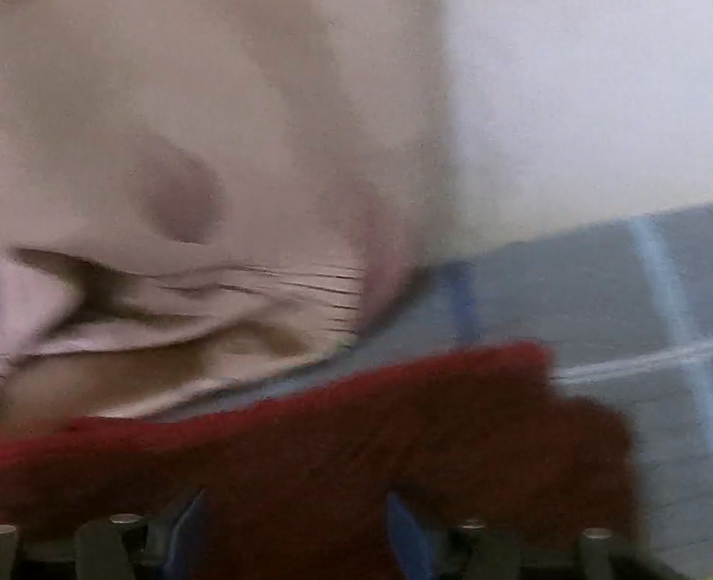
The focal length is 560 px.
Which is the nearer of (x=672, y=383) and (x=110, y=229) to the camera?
(x=672, y=383)

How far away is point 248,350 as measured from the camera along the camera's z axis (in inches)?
12.84

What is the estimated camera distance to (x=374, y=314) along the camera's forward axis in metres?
0.306

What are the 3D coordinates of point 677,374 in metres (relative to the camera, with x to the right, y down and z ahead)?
(0.133, 0.030, 0.206)

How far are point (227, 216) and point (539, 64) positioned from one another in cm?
20.6

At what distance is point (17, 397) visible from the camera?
0.392 metres

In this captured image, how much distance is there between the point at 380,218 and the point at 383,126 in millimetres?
50

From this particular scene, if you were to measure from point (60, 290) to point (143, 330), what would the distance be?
0.241ft

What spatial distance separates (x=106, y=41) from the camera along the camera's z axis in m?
0.281

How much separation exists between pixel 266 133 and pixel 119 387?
19.1cm

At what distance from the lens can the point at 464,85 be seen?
279mm

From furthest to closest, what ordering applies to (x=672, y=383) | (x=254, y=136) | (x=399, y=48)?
1. (x=254, y=136)
2. (x=399, y=48)
3. (x=672, y=383)

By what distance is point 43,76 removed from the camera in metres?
0.268

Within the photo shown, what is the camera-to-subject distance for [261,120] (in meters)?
0.306

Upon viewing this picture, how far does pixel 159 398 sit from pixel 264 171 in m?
0.150

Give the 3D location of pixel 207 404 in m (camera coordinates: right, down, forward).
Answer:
(-0.084, 0.064, 0.309)

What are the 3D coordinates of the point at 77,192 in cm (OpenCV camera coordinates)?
(-16.1, -6.1, 30.2)

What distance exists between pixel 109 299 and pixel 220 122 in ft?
0.539

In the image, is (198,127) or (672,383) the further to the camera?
(198,127)

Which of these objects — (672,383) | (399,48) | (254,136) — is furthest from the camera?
(254,136)

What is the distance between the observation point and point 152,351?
36.8 centimetres

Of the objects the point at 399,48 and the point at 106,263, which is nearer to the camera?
the point at 399,48

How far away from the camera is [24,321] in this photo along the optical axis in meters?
0.394
